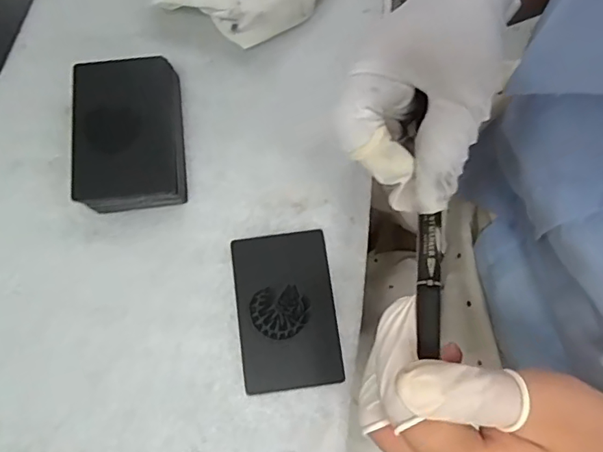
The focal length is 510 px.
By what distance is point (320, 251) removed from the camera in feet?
0.953

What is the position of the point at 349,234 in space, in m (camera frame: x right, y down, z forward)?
(0.028, 0.005, 0.295)

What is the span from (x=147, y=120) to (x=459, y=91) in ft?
0.566

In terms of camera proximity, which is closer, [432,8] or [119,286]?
[432,8]

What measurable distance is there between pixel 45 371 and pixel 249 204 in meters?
0.141

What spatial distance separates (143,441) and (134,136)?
16.5 cm

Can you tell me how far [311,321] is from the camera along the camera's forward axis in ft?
0.916

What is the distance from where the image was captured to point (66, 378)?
0.271m

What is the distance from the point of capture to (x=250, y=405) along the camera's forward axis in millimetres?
269

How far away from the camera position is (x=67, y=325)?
278mm

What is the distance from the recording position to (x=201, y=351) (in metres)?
0.276

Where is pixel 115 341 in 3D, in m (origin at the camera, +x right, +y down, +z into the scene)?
(-0.101, 0.063, 0.277)

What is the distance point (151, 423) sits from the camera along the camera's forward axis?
265mm

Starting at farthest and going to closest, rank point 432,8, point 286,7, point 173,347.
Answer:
point 286,7 > point 173,347 > point 432,8

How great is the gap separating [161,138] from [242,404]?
0.508 ft

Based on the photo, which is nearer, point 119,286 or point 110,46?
point 119,286

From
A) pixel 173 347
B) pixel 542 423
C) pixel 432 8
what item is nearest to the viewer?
pixel 542 423

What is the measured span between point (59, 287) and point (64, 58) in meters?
0.144

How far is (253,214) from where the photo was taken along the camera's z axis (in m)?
0.296

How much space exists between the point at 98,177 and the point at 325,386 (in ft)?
0.551

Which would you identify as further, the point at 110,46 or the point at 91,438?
the point at 110,46

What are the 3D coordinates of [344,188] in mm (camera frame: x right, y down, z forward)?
(25, -22, 300)

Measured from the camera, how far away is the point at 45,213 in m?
0.295
